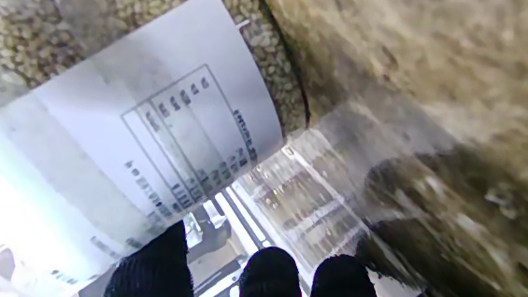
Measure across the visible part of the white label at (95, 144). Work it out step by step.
Real span ≈ 3.7 cm
Edge pixels: (55, 78), (152, 237)
Span in the image = √((152 − 55)² + (237 − 78)²) = 186 px
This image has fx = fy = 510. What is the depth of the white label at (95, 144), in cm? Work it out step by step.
Distance = focal length × real span ÷ span in the image = 510 × 3.7 ÷ 186 = 10.1 cm
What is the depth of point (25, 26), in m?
0.096
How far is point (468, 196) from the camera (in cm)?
7.8
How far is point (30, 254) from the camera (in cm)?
9.6
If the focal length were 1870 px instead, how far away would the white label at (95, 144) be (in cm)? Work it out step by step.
Distance = focal length × real span ÷ span in the image = 1870 × 3.7 ÷ 186 = 37.2 cm
